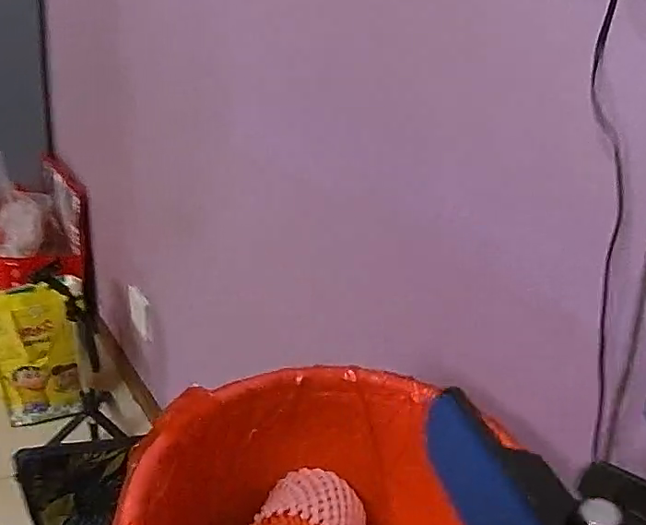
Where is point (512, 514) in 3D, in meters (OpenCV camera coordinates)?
(0.034, 0.042, 0.087)

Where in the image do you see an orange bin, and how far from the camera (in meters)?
(299,429), 0.420 meters

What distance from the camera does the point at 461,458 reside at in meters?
0.106

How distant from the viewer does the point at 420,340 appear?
47.4cm

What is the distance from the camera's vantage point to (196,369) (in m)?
0.912

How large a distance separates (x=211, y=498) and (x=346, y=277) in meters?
0.247

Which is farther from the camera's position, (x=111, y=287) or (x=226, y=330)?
(x=111, y=287)

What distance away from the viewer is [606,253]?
0.321 m

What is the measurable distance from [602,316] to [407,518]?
0.758 feet

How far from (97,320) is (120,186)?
52.6 centimetres

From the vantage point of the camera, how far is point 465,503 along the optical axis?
4.04 inches

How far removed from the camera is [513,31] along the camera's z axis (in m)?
0.333

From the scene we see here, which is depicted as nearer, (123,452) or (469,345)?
(469,345)

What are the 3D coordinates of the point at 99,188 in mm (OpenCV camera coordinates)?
(-478, -160, 1150)

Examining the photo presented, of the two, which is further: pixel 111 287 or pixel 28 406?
pixel 111 287

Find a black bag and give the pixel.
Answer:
(68,503)

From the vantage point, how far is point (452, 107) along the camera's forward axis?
0.392 meters

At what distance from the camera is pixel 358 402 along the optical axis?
0.423 m

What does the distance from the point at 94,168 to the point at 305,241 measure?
777mm
